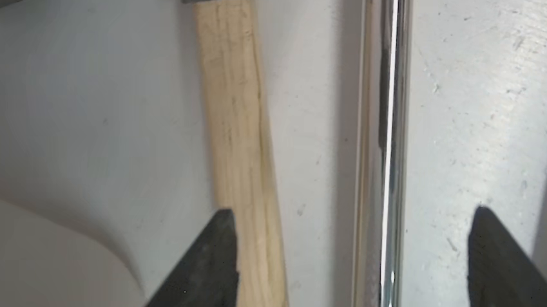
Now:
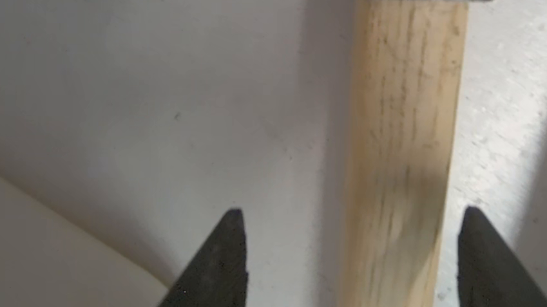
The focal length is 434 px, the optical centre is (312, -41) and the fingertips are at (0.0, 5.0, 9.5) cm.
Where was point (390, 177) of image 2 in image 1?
[224, 107]
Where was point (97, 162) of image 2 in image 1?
[54, 168]
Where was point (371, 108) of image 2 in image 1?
[206, 67]
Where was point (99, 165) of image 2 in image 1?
[56, 170]
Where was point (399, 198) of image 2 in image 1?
[232, 118]
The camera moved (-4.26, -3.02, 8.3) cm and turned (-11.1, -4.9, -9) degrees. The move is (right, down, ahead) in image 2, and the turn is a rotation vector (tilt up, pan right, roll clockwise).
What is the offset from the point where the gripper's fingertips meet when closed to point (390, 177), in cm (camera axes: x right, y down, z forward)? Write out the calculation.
In image 1: (224, 107)
Lens distortion: small
Without the rotation = (224, 107) rotated by (11.1, 4.9, 9) degrees = (251, 5)
Disparity in y = 5 - 177 = -172 px
Pixels from centre = 5 - (-41) = 46 px
Depth = (focal length × move down - pixels from centre × move ahead) / disparity = (434 × (-3.02) - 46 × 8.3) / (-172) = (-1310.68 - 381.8) / (-172) = -1692.48 / (-172) = 9.8 cm
Right of the camera ≈ 1.8 cm
Down from the camera ≈ 4.6 cm
From the fingertips = (right, down, depth) - fingertips = (1.8, 4.6, 9.8) - (0.0, 5.0, 9.5) = (1.8, -0.4, 0.3) cm
Is that point where the fingertips would close? yes
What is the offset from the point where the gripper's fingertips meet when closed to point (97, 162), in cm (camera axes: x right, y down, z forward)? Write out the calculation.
In image 1: (54, 168)
Lens distortion: small
Without the rotation = (54, 168) rotated by (11.1, 4.9, 9) degrees = (95, 31)
Disparity in y = 31 - 162 = -131 px
Pixels from centre = 31 - (-41) = 72 px
Depth = (focal length × move down - pixels from centre × move ahead) / disparity = (434 × (-3.02) - 72 × 8.3) / (-131) = (-1310.68 - 597.6) / (-131) = -1908.28 / (-131) = 14.6 cm
Right of the camera ≈ -7.3 cm
Down from the camera ≈ 6.4 cm
From the fingertips = (right, down, depth) - fingertips = (-7.3, 6.4, 14.6) - (0.0, 5.0, 9.5) = (-7.3, 1.4, 5.1) cm
Is that point where the fingertips would close? no
